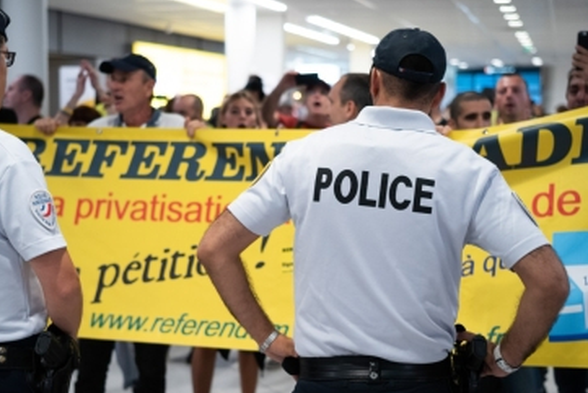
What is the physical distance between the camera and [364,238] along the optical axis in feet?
6.85

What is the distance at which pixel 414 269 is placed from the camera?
209 cm

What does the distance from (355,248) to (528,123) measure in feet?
5.50

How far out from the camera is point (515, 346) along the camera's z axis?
87.6 inches

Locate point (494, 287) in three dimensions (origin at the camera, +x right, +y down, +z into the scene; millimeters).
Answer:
(794, 362, 3469)

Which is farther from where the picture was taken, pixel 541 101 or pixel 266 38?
pixel 541 101

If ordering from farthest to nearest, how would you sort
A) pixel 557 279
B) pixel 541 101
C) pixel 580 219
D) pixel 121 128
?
pixel 541 101 > pixel 121 128 > pixel 580 219 > pixel 557 279

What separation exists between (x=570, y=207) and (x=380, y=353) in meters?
1.56

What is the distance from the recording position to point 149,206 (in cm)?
416

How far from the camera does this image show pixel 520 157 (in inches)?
137

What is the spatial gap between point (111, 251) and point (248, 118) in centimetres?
147

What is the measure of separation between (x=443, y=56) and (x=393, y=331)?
70 cm

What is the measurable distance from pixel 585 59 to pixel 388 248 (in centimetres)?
184

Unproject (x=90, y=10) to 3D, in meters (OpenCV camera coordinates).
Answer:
(-3.40, -3.10, 14.71)

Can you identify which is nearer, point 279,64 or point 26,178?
point 26,178

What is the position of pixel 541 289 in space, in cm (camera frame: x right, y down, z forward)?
(59, 22, 208)

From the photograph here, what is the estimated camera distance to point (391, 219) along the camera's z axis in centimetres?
207

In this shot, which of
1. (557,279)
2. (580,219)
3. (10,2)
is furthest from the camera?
(10,2)

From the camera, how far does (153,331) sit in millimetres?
4009

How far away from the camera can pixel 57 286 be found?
7.02 ft

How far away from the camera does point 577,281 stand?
130 inches

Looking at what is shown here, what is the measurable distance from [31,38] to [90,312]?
210 inches
